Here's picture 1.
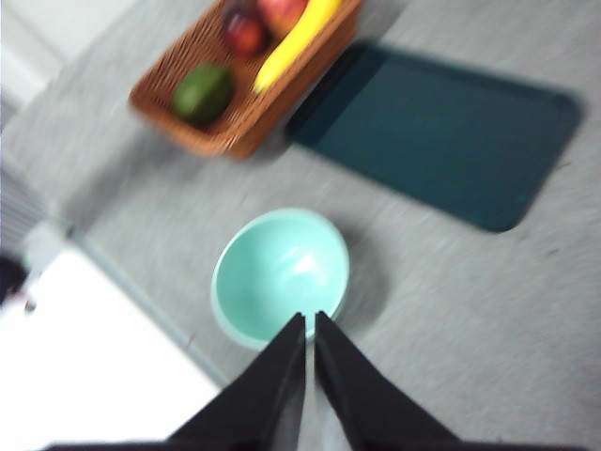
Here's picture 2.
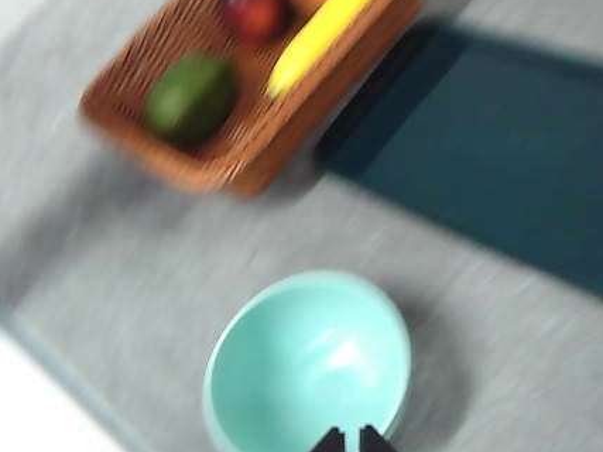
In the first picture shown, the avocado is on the left.
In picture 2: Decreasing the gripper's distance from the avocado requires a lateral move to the left.
